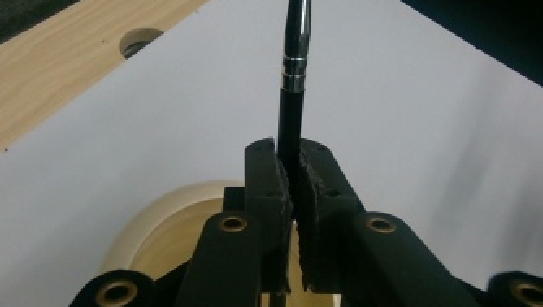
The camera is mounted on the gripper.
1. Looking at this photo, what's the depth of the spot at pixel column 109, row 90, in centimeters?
The depth is 26.8cm.
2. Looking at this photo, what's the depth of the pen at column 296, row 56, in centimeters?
The depth is 9.3cm.
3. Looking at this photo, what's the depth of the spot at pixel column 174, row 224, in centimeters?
The depth is 15.4cm.
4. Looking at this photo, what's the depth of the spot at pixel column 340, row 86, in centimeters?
The depth is 32.9cm.
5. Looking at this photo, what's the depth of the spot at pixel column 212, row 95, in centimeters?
The depth is 29.0cm.
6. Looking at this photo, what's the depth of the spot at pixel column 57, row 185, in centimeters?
The depth is 22.4cm.
